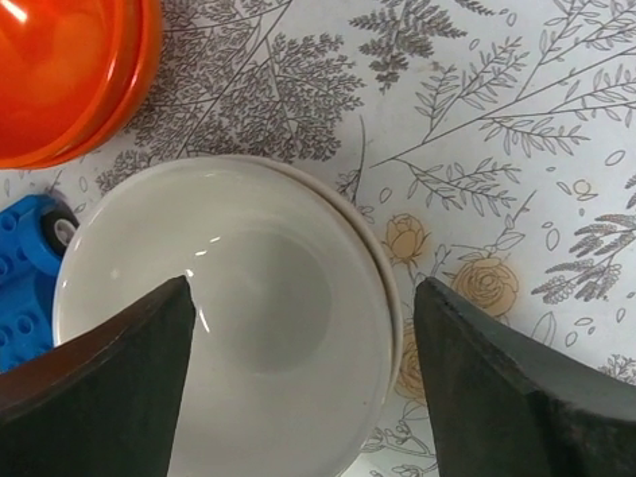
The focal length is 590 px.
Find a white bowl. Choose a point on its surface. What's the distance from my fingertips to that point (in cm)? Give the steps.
Where the fingertips would meet: at (301, 291), depth ≈ 14.9 cm
White bowl: at (213, 220), depth ≈ 21.4 cm
Forward = object depth − fingertip depth = 21.4 − 14.9 = 6.5 cm
Right of the fingertips ≈ -3.3 cm
Down from the fingertips ≈ -1.8 cm
Total distance = √(forward² + right² + down²) = √(6.5² + (-3.3)² + (-1.8)²) = 7.5 cm
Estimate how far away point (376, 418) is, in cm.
17.2
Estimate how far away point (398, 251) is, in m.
0.25
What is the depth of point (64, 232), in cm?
27.6
